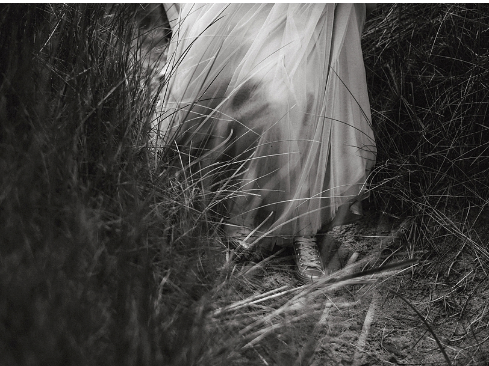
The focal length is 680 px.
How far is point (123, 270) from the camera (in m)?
1.473
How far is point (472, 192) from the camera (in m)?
2.049
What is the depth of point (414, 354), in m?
1.855
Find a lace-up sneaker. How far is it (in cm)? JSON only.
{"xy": [306, 259], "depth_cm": 203.9}
